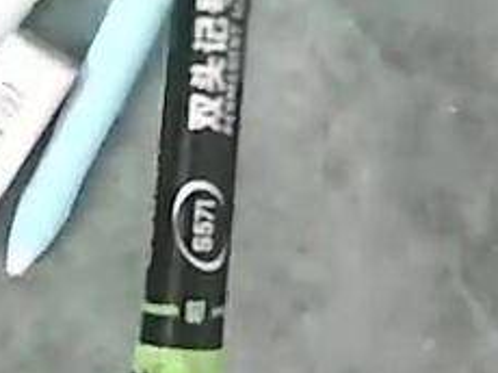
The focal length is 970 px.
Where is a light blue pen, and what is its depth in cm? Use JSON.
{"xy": [137, 7], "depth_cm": 20.2}
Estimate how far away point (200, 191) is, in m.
0.14
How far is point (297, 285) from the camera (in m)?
0.23
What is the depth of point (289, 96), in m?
0.22
